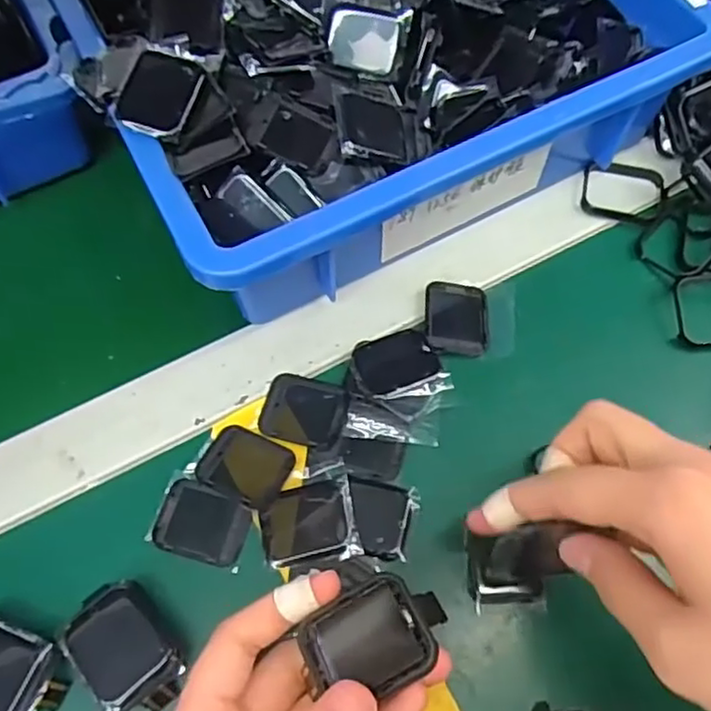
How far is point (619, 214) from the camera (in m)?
0.366
